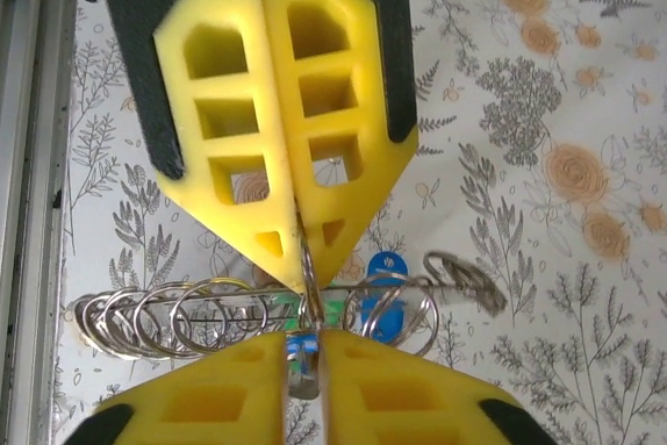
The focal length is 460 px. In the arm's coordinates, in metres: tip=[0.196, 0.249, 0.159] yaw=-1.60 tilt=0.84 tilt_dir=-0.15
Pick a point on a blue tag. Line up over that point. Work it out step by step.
Blue tag: at (385, 266)
Spot straight below the gripper: (264, 361)
Gap right in the image: about 0.065 m
Gap up in the image: about 0.047 m
Image right, in the arm's axes = (cos(yaw), sin(yaw)) = (cos(-1.60), sin(-1.60)) = (-0.029, -1.000)
Image up, in the arm's axes = (-sin(yaw), cos(yaw)) = (1.000, -0.029)
Move = gap right * image right + gap up * image up = 0.065 * (-0.029, -1.000) + 0.047 * (1.000, -0.029) = (0.045, -0.066) m
Target = tip + move = (0.196, 0.249) + (0.045, -0.066) = (0.241, 0.183) m
Distance to move = sqrt(0.045^2 + (-0.066)^2) = 0.080 m
Lined up before the move (within 0.02 m)? 0.080 >= 0.02, so no
